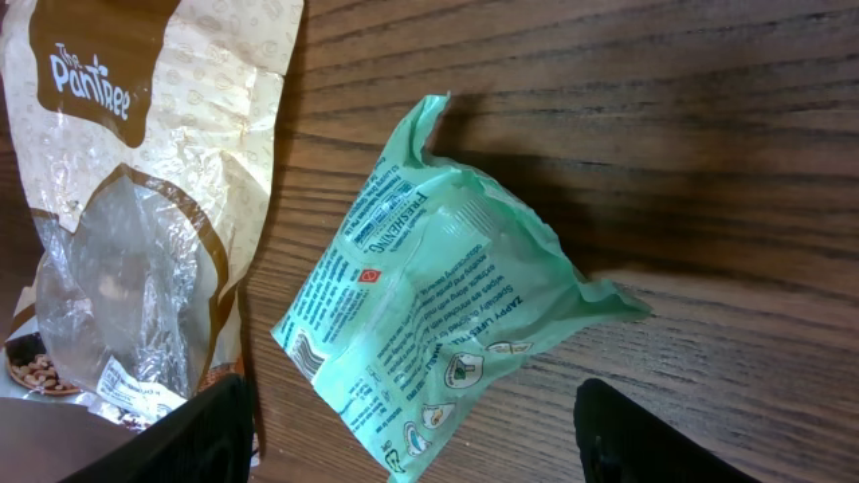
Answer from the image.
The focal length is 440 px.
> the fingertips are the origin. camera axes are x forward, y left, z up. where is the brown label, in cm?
[5.6, 11.5, 10.5]
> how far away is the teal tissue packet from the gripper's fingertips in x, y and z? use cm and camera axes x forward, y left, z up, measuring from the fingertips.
[0.9, -0.5, 2.2]
